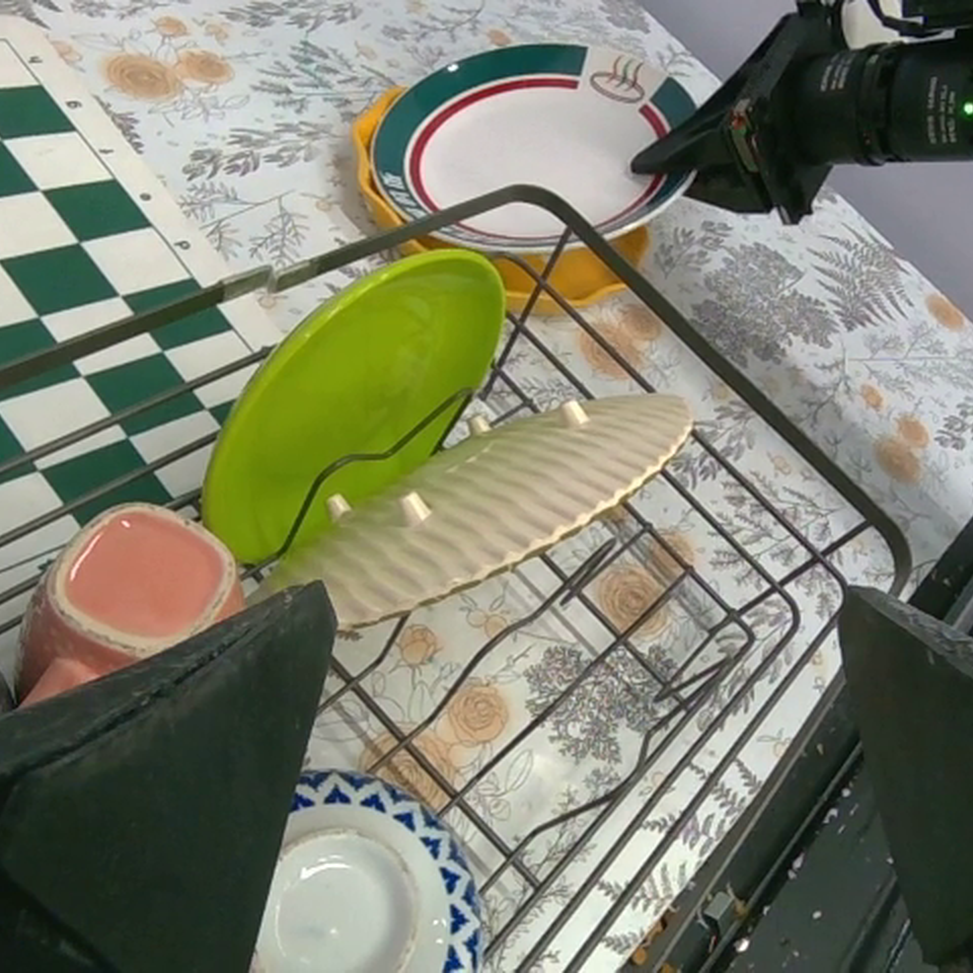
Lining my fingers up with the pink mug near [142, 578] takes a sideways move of 12.1 cm left.
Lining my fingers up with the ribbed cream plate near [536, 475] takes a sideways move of 1.6 cm left.
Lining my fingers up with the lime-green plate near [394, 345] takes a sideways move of 7.1 cm left.
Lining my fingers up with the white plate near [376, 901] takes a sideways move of 6.1 cm left.
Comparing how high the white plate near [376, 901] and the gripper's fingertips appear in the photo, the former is lower.
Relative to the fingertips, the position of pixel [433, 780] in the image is lower.
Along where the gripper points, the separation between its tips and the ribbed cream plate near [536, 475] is 10.0 cm.
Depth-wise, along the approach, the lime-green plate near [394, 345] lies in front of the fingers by 16.6 cm.
